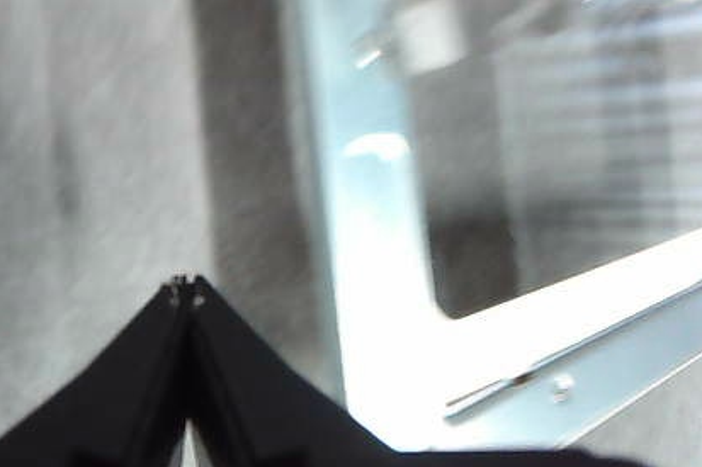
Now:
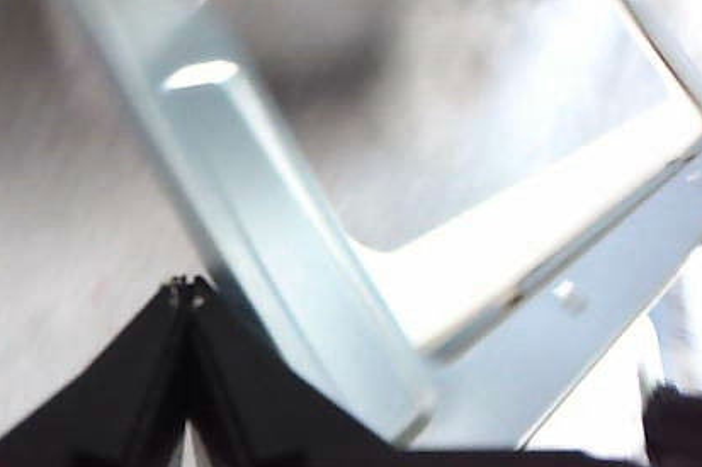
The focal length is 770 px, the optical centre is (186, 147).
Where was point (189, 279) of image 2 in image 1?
on the gripper
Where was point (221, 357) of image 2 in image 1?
on the gripper
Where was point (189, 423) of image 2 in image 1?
on the gripper
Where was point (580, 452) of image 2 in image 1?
on the gripper
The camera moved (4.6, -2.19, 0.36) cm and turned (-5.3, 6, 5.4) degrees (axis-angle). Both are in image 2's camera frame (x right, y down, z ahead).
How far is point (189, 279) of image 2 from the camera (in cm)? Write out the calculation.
In image 1: it moves with the camera, so can't triangulate
Estimated depth: about 13.0 cm
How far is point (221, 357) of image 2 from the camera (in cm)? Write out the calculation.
In image 1: it moves with the camera, so can't triangulate
Estimated depth: about 9.9 cm
